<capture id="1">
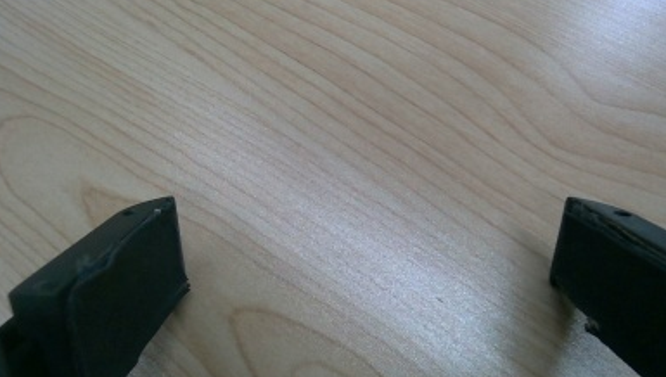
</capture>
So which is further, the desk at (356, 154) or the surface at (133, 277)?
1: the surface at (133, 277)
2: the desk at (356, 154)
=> 2
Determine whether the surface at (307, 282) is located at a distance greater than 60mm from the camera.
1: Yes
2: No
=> 1
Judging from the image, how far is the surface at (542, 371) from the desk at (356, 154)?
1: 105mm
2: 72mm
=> 2
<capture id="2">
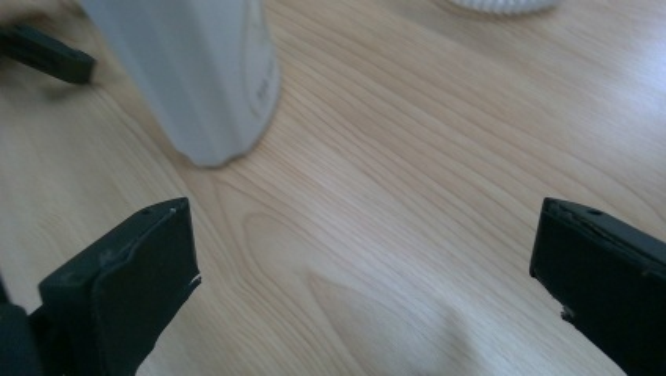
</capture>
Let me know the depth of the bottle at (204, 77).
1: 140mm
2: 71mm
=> 1
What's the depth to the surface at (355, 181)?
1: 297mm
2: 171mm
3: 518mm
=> 2
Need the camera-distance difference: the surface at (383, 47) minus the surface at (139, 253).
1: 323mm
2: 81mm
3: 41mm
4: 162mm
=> 4
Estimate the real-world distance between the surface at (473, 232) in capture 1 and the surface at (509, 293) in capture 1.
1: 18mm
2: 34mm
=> 1
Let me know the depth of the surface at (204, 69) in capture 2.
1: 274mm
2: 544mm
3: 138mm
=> 3
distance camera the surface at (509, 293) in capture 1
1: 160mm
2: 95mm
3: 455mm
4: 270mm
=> 2
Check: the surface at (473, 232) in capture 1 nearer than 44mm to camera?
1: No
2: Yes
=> 1
